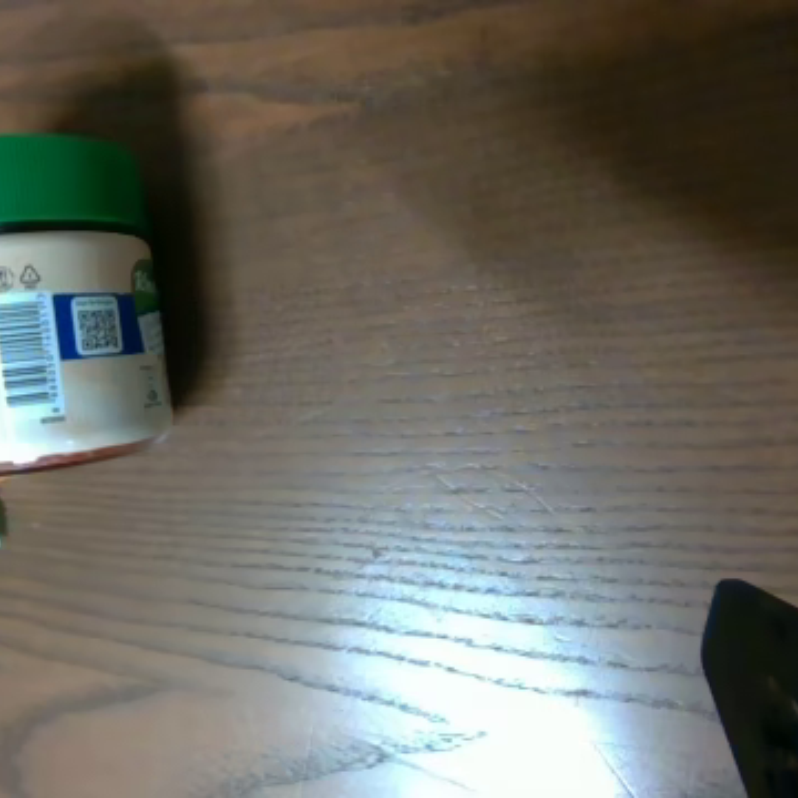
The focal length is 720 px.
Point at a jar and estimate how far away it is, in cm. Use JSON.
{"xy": [27, 273], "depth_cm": 18.0}
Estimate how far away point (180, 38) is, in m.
0.220
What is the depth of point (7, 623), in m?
0.274
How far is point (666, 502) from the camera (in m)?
0.185
